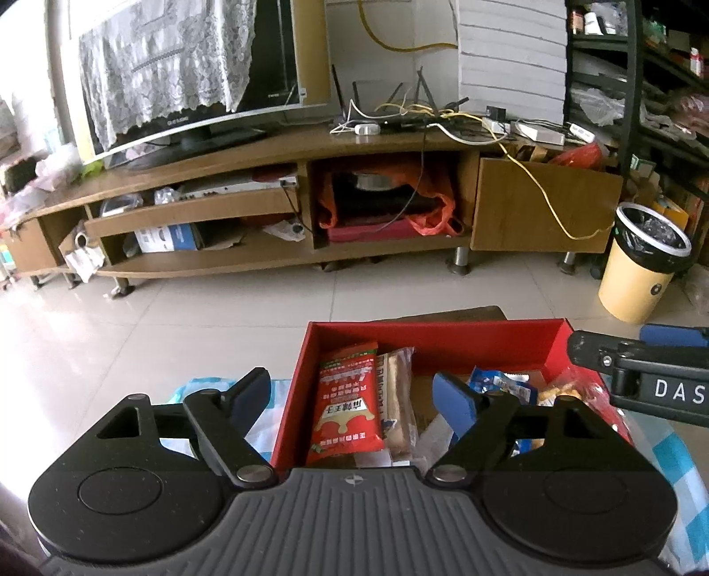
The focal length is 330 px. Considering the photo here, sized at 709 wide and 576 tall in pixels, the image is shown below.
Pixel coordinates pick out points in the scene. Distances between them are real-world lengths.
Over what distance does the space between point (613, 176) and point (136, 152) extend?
152.1 centimetres

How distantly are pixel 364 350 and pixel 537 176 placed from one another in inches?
23.60

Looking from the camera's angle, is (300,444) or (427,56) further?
(427,56)

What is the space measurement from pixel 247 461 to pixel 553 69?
1225 millimetres

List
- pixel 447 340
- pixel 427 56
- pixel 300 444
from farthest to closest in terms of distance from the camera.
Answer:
1. pixel 427 56
2. pixel 447 340
3. pixel 300 444

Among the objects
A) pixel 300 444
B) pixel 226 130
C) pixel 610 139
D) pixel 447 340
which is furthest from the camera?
pixel 226 130

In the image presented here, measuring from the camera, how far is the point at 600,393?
0.220m

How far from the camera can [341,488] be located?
56mm

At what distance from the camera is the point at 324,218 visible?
77.7 centimetres

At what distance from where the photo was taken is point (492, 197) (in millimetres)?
677

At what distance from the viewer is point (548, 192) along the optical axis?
643mm

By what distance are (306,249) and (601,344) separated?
0.755 metres

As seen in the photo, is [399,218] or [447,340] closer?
[447,340]

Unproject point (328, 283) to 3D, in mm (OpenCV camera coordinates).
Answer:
(-69, -46, 906)

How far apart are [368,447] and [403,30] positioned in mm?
1073

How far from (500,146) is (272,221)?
0.652 m

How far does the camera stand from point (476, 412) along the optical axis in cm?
9.3

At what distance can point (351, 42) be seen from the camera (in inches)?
30.46

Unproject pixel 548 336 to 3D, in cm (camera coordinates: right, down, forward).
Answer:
(21.4, 3.9, 31.7)

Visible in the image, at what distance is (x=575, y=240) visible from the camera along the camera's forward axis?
2.335 ft

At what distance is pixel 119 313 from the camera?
872mm

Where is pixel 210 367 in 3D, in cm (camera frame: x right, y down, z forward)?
(-33.0, 15.5, 70.3)

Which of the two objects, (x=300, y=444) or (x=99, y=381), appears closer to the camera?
(x=300, y=444)
